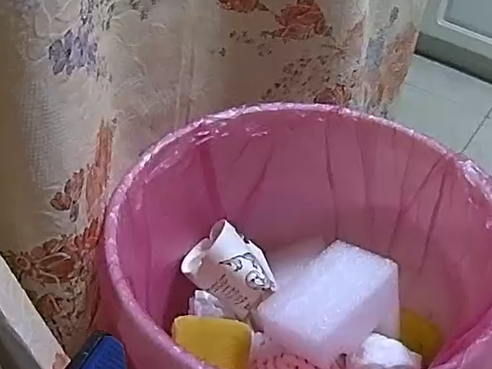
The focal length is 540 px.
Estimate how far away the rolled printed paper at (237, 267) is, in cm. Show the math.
Real size ≈ 5.1 cm
Edges: (209, 296), (257, 247)
Size in pixels = sqrt((257 - 209)^2 + (296 - 247)^2) = 69 px
Depth = focal length * real size / size in pixels = 540 * 5.1 / 69 = 39.9 cm
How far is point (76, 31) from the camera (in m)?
0.216
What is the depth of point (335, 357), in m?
0.304
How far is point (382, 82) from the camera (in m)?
0.664
